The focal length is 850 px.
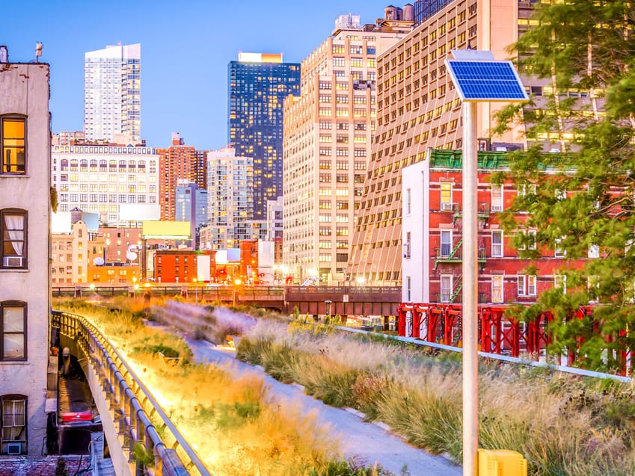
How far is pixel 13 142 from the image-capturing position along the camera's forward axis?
3319 centimetres

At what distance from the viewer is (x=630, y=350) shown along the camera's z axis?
735 inches

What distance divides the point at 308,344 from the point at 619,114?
10.0 metres

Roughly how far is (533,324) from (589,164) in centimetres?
1599

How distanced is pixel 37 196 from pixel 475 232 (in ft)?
96.9

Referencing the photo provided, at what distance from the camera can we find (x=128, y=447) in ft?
42.7

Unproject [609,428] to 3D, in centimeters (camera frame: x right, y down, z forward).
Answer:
(360, 235, 1039)

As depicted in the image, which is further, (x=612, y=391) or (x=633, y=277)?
(x=633, y=277)

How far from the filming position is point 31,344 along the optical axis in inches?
1314

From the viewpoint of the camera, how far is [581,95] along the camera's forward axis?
22.3 m

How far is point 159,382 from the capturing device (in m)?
16.3

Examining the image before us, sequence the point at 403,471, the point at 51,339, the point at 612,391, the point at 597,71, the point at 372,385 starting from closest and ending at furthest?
1. the point at 403,471
2. the point at 612,391
3. the point at 372,385
4. the point at 597,71
5. the point at 51,339

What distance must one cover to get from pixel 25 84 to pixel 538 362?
24.5m

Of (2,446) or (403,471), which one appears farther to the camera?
(2,446)

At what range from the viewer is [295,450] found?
9811mm

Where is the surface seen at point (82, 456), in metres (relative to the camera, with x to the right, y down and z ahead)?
(-8.77, 8.16, 32.15)

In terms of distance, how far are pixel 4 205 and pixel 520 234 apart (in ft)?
71.5

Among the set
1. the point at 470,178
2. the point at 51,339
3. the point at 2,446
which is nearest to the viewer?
the point at 470,178

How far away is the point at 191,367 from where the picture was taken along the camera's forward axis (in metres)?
18.2

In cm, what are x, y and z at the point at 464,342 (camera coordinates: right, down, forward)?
(112, 80, 647)

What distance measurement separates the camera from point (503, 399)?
11.9 metres

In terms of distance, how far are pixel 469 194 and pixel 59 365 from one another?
150 feet

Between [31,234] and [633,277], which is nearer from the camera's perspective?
[633,277]
